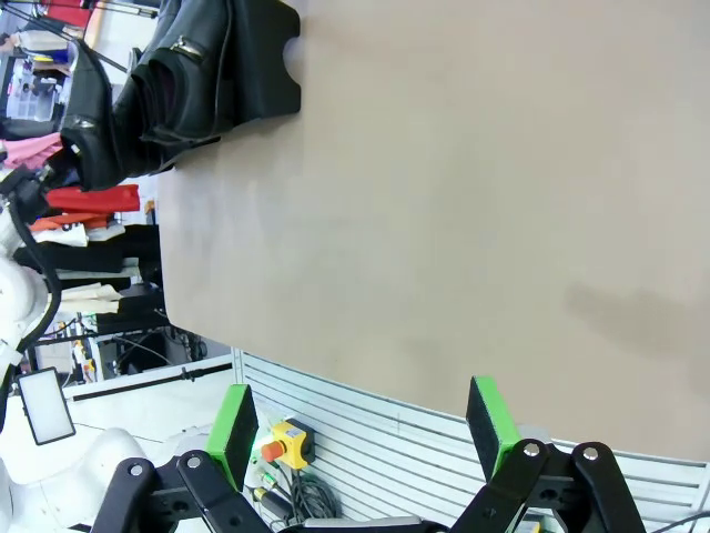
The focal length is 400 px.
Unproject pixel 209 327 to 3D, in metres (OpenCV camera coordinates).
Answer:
(-0.284, 0.103, 0.752)

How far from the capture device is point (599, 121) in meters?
0.272

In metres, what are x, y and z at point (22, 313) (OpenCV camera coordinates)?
(-0.530, 0.063, 0.487)

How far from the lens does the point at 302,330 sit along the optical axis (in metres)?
0.553

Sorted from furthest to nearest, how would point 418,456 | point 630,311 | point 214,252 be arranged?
point 214,252 → point 418,456 → point 630,311

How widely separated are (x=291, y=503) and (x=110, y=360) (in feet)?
9.587

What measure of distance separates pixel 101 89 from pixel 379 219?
485 mm

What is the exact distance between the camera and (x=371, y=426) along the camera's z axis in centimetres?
67.3

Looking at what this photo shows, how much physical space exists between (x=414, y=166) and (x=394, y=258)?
0.329ft

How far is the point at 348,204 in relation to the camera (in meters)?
0.472

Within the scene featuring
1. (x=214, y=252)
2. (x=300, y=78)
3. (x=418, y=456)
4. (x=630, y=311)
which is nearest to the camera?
(x=630, y=311)

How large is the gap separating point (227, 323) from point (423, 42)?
55.2 cm

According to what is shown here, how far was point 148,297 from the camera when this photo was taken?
267.1cm

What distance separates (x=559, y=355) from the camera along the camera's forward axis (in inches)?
12.51

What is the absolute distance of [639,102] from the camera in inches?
9.64

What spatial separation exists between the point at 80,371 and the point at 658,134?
3.698m

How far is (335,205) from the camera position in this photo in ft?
1.600

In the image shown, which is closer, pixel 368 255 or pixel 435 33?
pixel 435 33

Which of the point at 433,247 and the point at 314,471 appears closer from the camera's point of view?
the point at 433,247

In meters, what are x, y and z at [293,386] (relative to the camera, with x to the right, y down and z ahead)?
(-0.127, 0.235, 0.815)

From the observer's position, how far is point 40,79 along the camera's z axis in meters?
3.676

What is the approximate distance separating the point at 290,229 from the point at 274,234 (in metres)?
0.039

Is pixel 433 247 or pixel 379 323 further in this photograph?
pixel 379 323
